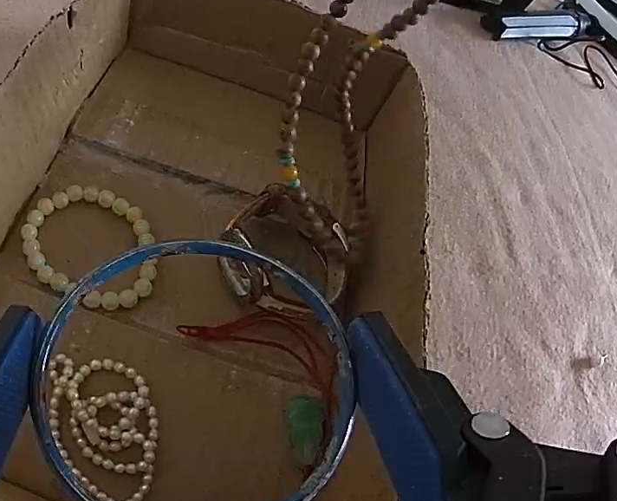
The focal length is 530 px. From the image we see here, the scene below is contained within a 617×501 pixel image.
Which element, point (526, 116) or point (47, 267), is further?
point (526, 116)

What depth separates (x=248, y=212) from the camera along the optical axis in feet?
0.76

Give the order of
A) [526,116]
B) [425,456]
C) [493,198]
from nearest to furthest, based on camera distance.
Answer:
[425,456] → [493,198] → [526,116]

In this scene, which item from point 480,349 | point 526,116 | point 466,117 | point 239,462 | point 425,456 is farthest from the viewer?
point 526,116

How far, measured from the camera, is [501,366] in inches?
10.63

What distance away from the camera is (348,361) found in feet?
0.39

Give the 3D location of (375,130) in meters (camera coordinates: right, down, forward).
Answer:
(0.040, -0.067, 0.301)

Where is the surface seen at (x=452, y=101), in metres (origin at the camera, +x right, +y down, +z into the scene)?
(0.110, -0.105, 0.375)

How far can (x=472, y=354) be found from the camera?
267 millimetres

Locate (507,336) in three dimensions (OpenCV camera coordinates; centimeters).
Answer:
(11.1, 4.9, 28.1)

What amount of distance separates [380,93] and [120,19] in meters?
0.15

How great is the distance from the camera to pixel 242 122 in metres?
0.29

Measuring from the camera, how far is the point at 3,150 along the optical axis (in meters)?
0.19

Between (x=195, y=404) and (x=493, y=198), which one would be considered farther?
(x=493, y=198)

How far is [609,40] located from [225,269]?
0.59 m

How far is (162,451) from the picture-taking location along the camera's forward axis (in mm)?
190

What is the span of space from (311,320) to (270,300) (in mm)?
24

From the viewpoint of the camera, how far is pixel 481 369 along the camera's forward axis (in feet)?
0.87

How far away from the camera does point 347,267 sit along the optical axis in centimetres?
24.7

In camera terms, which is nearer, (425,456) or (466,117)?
(425,456)

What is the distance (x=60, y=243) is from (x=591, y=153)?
416 mm

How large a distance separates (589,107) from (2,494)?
21.05 inches
